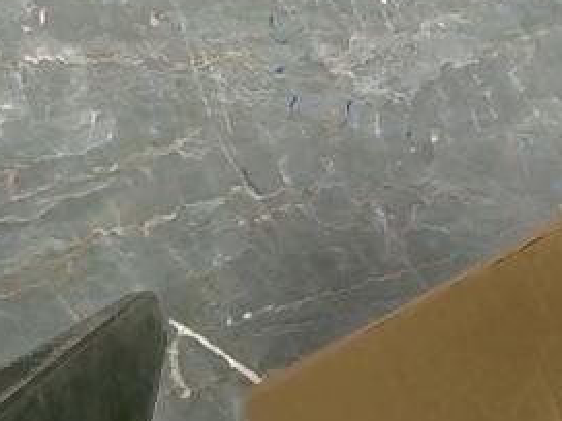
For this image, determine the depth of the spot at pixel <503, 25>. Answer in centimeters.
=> 41.1 cm
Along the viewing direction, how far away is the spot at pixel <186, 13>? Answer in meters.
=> 0.307 m
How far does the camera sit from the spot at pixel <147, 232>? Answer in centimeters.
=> 27.0 cm
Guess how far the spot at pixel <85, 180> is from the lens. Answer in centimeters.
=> 26.5 cm
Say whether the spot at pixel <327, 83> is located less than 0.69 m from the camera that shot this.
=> yes
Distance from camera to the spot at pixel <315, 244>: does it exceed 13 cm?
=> yes
